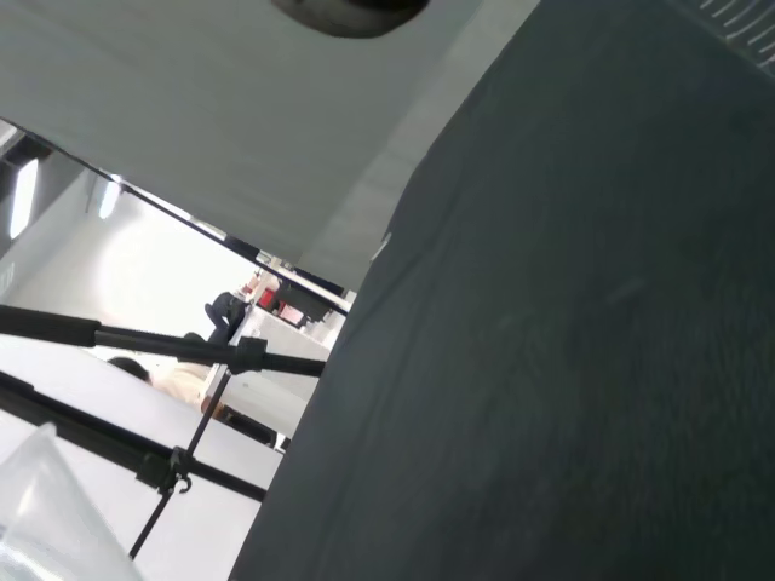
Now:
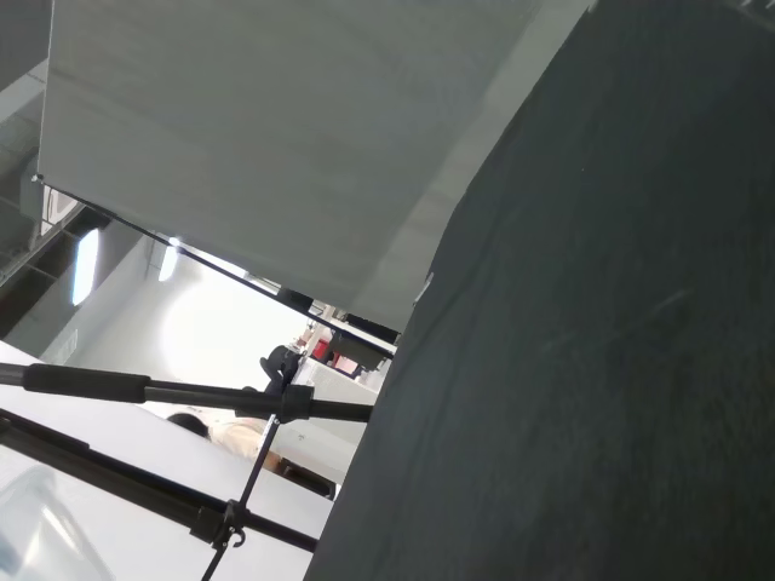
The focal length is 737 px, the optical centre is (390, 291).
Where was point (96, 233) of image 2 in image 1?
[35, 163]
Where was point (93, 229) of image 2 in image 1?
[33, 159]
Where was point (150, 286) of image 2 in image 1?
[90, 222]
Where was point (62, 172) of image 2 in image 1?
[8, 102]
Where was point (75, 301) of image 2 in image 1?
[12, 234]
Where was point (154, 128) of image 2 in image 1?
[108, 64]
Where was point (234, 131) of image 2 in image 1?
[192, 73]
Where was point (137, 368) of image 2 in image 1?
[77, 308]
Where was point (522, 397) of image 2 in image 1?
[480, 368]
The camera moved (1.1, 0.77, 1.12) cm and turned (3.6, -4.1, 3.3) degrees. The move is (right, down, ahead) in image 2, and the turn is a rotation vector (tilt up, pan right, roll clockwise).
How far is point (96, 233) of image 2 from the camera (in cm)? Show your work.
In image 1: (35, 163)
Lens distortion: small
With the camera's turn undone = (35, 163) rotated by (-3.6, 4.1, -3.3) degrees = (95, 232)
Parallax in x = 95 - 96 = -1 px, too small to triangulate
Depth by eye ≈ 701.2 cm
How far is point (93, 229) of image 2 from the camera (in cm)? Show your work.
In image 1: (33, 159)
Lens distortion: small
With the camera's turn undone = (33, 159) rotated by (-3.6, 4.1, -3.3) degrees = (93, 228)
Parallax in y = 228 - 229 = -1 px, too small to triangulate
Depth by eye ≈ 697.1 cm
